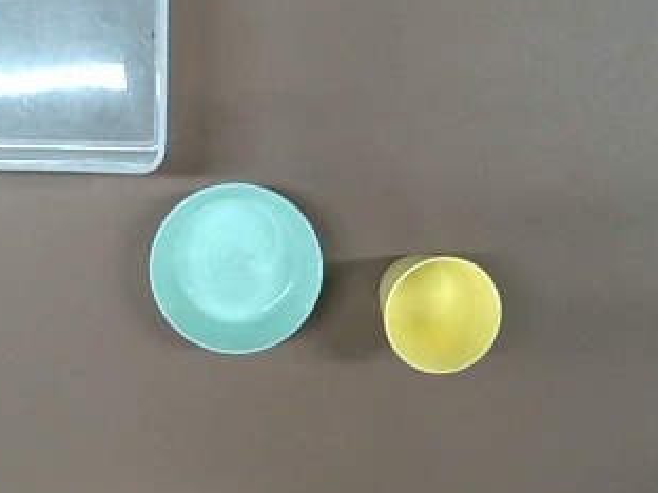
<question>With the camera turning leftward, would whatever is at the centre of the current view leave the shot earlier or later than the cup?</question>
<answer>later</answer>
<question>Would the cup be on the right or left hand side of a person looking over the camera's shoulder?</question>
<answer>right</answer>
